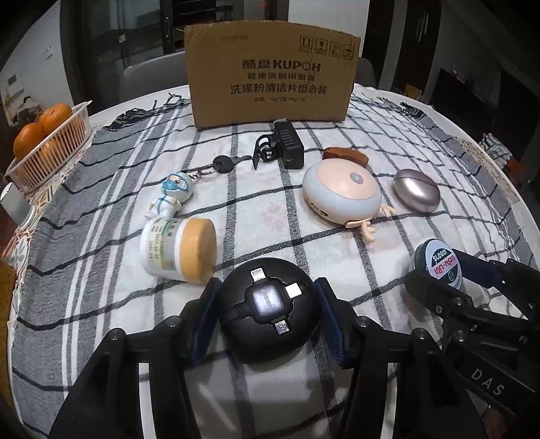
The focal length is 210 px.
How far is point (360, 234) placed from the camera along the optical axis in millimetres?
159

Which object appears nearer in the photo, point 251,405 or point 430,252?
point 251,405

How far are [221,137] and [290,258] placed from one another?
7.19 inches

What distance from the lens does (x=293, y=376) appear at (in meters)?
0.098

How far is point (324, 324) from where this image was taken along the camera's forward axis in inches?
3.64

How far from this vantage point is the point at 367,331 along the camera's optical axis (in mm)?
68

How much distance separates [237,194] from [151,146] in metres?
0.166

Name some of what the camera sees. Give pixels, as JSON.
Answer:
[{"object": "black cable hub", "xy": [268, 312]}]

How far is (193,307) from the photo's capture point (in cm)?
8.6

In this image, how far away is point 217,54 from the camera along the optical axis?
6.69 inches

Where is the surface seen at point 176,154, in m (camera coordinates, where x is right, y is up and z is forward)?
(-0.109, 0.090, 0.220)

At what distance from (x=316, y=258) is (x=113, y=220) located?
18.5cm

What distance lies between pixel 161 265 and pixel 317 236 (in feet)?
0.366

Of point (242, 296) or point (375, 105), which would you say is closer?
point (242, 296)

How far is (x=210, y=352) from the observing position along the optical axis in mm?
105

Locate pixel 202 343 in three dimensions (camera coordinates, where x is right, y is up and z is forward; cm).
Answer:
(-2.7, -4.7, 7.4)

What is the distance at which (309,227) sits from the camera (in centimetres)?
16.2

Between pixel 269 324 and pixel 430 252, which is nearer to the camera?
pixel 269 324
